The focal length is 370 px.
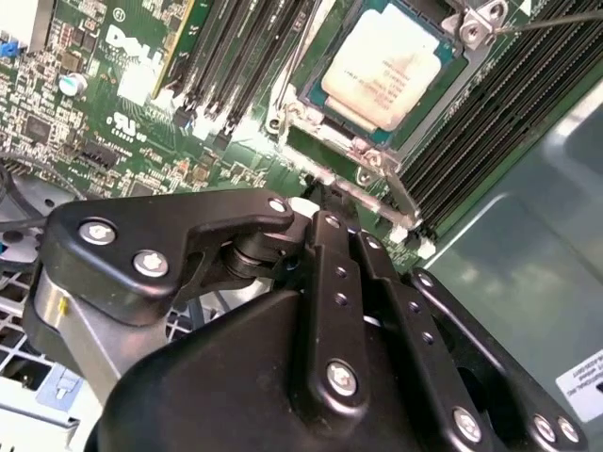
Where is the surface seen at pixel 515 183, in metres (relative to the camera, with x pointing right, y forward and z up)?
(0.113, 0.194, 0.021)

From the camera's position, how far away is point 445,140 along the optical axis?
19.0 centimetres

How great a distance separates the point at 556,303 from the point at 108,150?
0.722ft

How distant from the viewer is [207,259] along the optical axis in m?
0.104

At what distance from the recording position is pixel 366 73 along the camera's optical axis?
167mm

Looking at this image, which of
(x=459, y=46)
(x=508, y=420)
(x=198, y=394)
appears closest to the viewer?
(x=198, y=394)

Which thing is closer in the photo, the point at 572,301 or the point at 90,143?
the point at 572,301

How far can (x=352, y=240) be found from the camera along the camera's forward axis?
0.434ft

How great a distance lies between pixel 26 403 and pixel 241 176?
157 millimetres

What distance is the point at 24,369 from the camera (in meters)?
0.190

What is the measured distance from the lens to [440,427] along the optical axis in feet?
0.211

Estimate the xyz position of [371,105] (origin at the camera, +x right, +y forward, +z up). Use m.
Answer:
(0.033, 0.175, 0.055)

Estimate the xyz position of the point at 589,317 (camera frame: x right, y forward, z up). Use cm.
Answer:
(10.5, 13.3, -3.4)

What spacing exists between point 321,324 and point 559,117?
181 mm

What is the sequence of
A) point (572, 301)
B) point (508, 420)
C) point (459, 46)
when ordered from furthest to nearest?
point (459, 46) → point (572, 301) → point (508, 420)

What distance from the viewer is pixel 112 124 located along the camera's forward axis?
18.9 centimetres

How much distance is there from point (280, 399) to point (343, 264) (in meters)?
0.045

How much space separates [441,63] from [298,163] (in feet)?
0.269

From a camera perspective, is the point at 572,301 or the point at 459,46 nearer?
the point at 572,301

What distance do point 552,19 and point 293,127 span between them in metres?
0.124

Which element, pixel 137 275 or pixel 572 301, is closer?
pixel 137 275

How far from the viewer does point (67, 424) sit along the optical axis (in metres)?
0.193

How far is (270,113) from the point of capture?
184 mm
